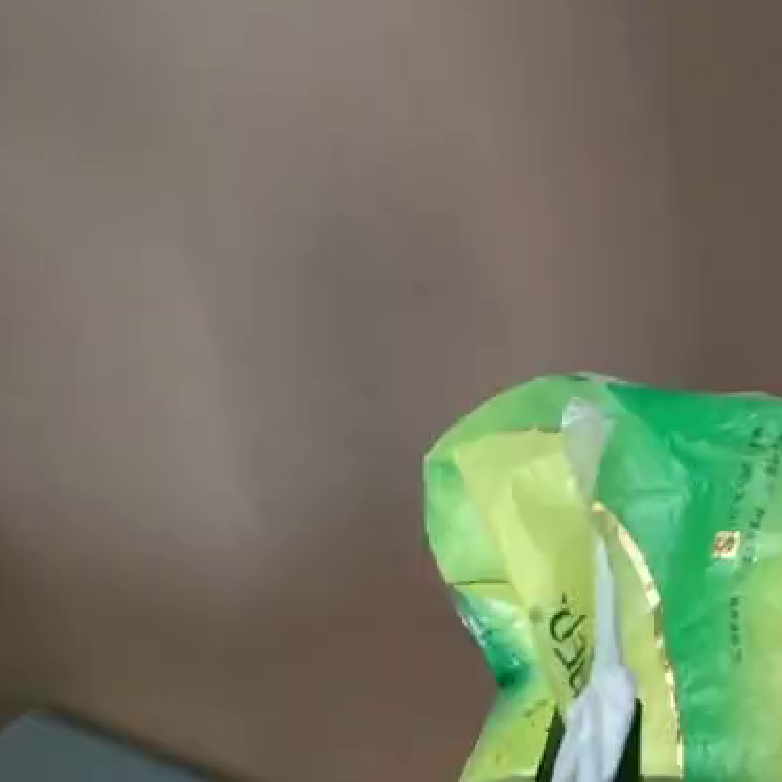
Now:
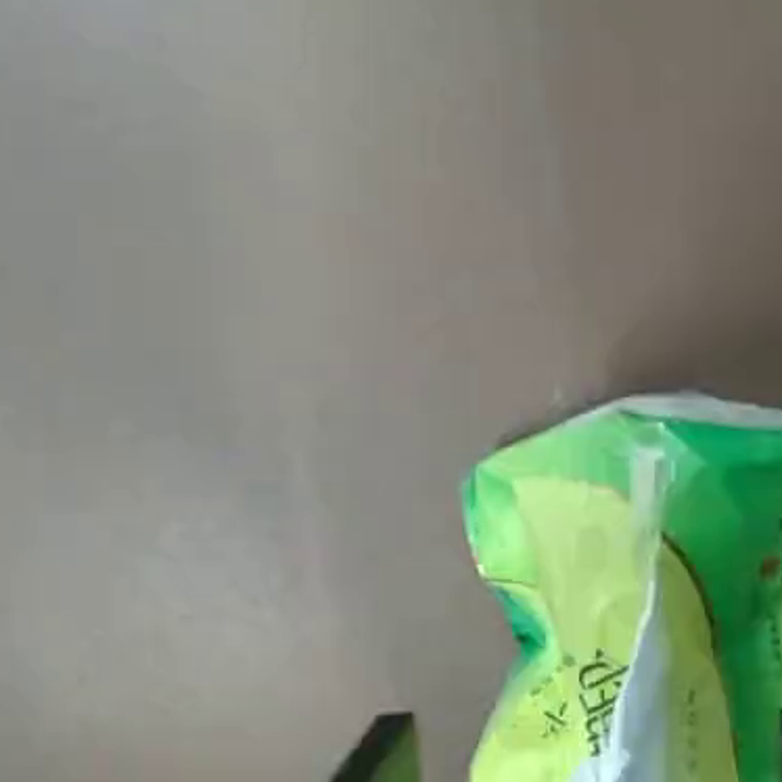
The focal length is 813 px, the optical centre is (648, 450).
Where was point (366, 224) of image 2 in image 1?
[538, 78]
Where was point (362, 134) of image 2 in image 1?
[533, 19]
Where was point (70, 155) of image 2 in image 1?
[353, 45]
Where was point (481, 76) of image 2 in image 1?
out of view
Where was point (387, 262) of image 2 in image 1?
[552, 102]
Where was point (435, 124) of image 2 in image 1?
[579, 9]
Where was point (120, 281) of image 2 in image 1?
[386, 125]
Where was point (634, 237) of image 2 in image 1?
[707, 76]
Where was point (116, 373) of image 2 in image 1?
[386, 185]
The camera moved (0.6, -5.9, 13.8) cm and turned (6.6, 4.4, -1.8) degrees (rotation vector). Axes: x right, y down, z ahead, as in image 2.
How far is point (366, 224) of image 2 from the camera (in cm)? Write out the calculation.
In image 1: (538, 78)
Lens distortion: small
Without the rotation = (538, 78) rotated by (-6.6, -4.4, 1.8) degrees = (490, 178)
Parallax in x = 490 - 366 = 124 px
Pixels from centre = 490 - 648 = -158 px
Depth = (focal length * move right - pixels from centre * move ahead) / parallax = (813 * 0.6 - (-158) * 13.8) / 124 = (487.8 - (-2180.4)) / 124 = 2668.2 / 124 = 21.5 cm
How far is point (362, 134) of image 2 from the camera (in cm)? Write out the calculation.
In image 1: (533, 19)
Lens distortion: small
Without the rotation = (533, 19) rotated by (-6.6, -4.4, 1.8) degrees = (488, 124)
Parallax in x = 488 - 362 = 126 px
Pixels from centre = 488 - 648 = -160 px
Depth = (focal length * move right - pixels from centre * move ahead) / parallax = (813 * 0.6 - (-160) * 13.8) / 126 = (487.8 - (-2208)) / 126 = 2695.8 / 126 = 21.4 cm
